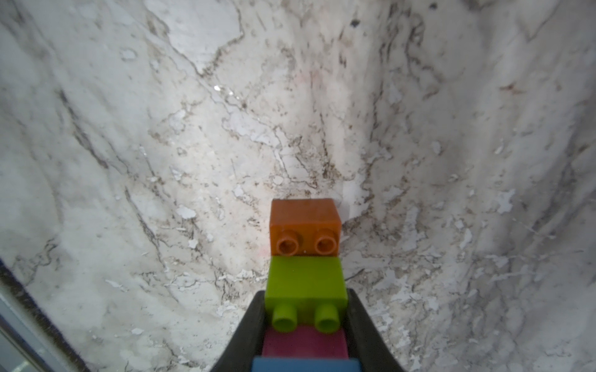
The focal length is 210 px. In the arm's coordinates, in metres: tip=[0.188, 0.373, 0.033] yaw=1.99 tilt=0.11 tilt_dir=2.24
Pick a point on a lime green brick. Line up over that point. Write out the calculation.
Lime green brick: at (305, 292)
Spot straight below the gripper: (295, 255)
Offset right in the image ≈ 0.000 m
Offset up in the image ≈ 0.023 m (measured in the arm's xy plane; from this camera angle, the point appears below the landing spot)
Image right, in the arm's axes = (cos(yaw), sin(yaw)) = (cos(1.99), sin(1.99)) = (-0.407, 0.913)
Image up, in the arm's axes = (-sin(yaw), cos(yaw)) = (-0.913, -0.407)
Move = offset right · image right + offset up · image up = 0.000 · (-0.407, 0.913) + 0.023 · (-0.913, -0.407) = (-0.021, -0.009) m
Goal = tip + move = (0.188, 0.373) + (-0.021, -0.009) = (0.167, 0.364) m
Length of the move = √((-0.021)² + (-0.009)²) = 0.023 m
Lined up to begin with (within 0.02 m)? 0.023 ≥ 0.02, so no
